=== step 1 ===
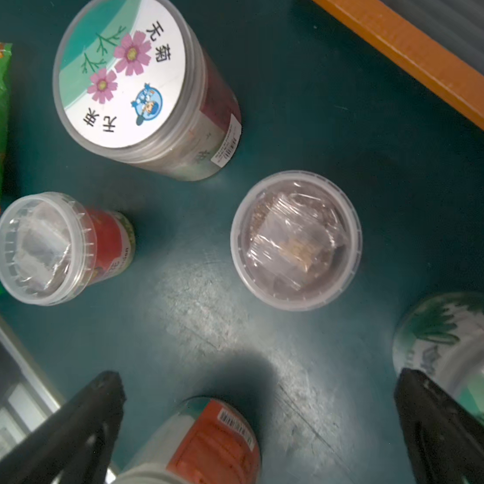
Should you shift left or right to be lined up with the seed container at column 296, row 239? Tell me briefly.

Confirmed: right.

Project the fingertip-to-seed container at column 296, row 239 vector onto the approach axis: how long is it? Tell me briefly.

Something like 77 mm.

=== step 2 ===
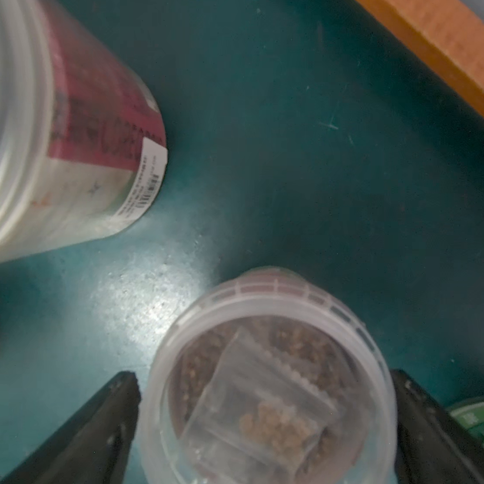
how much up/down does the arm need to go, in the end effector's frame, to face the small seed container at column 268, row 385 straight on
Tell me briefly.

Should be 17 mm up.

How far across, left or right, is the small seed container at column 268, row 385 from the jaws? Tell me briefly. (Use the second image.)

About 3 mm right.

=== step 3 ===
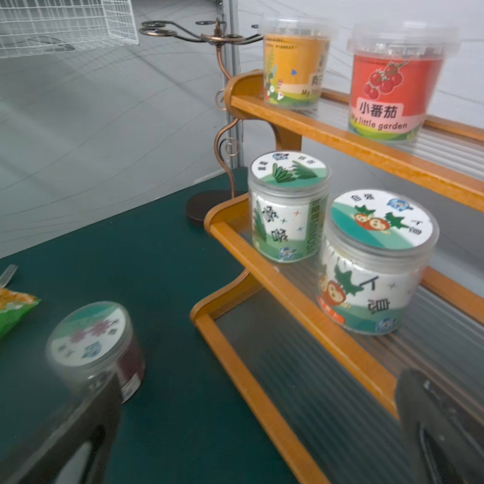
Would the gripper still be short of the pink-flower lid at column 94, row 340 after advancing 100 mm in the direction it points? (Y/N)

Y.

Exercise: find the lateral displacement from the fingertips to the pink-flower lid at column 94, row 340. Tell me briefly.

Close to 180 mm left.

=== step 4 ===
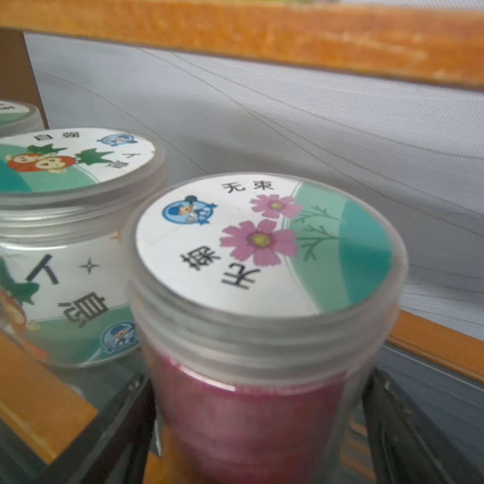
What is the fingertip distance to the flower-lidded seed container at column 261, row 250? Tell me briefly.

About 46 mm.

